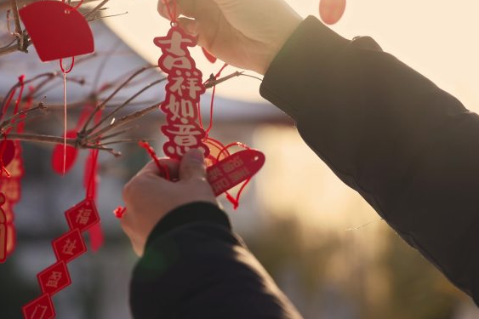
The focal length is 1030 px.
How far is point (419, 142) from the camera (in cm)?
95.7
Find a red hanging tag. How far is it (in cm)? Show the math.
Location: (181, 93)
Endpoints: (176, 25), (183, 155)
Size in pixels = √((183 - 176)² + (155 - 25)²) = 130 px
Physical size ≈ 12.8 cm
Depth = focal length × physical size / size in pixels = 1030 × 12.8 / 130 = 101.4 cm
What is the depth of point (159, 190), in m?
0.826
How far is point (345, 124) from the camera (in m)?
0.969
